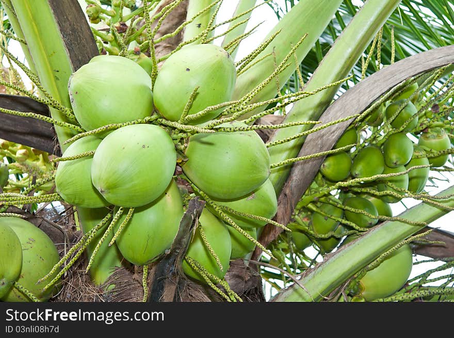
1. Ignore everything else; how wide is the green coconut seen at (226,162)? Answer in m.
About 0.18 m, judging by the image.
